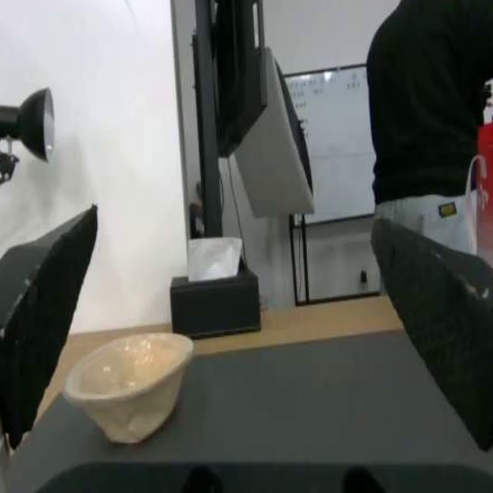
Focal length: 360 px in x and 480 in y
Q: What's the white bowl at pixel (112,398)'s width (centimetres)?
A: Probably around 18.1 centimetres.
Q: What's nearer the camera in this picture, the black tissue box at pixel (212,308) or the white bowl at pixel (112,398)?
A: Going with the white bowl.
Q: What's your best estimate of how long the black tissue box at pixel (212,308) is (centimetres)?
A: Roughly 19.4 centimetres.
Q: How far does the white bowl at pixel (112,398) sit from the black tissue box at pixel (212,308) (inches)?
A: That's roughly 15.9 inches.
